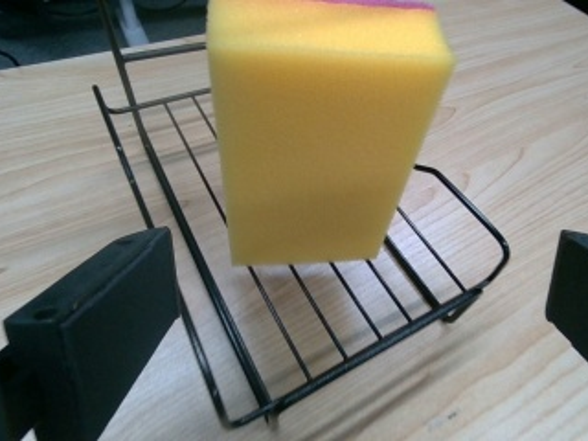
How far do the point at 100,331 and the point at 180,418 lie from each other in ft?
0.44

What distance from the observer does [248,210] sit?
0.15 m

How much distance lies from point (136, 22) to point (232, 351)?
4.937ft

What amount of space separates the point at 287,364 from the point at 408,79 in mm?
144

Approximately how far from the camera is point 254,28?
0.11m

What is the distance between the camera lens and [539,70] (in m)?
0.38

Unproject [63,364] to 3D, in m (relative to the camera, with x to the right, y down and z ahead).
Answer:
(-0.034, 0.021, 0.061)

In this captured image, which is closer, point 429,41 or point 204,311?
point 429,41

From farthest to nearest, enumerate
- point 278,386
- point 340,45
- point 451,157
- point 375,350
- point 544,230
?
point 451,157 > point 544,230 > point 278,386 > point 375,350 > point 340,45

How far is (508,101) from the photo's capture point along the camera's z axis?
0.34 metres

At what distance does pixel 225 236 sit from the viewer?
0.24m

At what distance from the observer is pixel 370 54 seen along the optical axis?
0.350 feet

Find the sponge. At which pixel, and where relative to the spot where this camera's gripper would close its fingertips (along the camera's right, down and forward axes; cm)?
(326, 129), offset (-0.8, -3.6, 1.1)

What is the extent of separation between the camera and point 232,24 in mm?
106

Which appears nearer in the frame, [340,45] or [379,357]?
[340,45]

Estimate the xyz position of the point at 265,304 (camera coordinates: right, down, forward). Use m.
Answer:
(-0.015, 0.045, 0.214)

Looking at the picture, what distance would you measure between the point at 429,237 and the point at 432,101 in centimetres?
14.4

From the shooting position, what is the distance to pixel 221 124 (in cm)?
12.0
